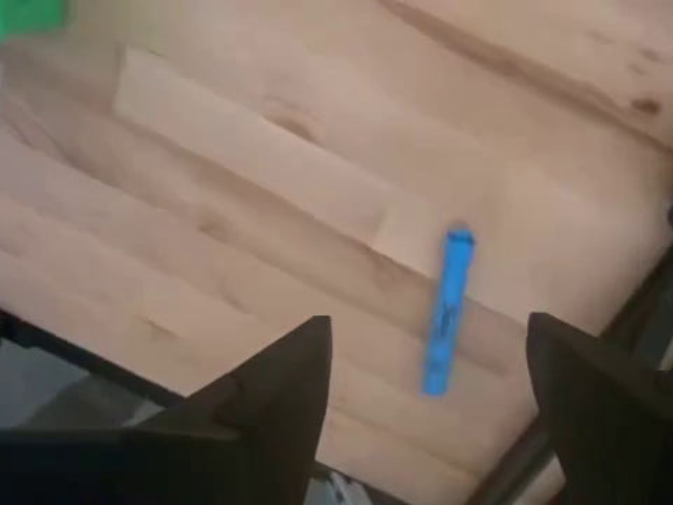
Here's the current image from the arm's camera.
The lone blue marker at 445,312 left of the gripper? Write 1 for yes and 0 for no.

0

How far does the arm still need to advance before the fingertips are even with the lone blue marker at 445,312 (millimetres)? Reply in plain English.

Depth-wise, along the approach, the lone blue marker at 445,312 lies in front of the fingers by 171 millimetres.

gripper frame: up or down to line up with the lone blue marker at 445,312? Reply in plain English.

For pointing at the lone blue marker at 445,312, the required vertical shift in the tool frame is down.

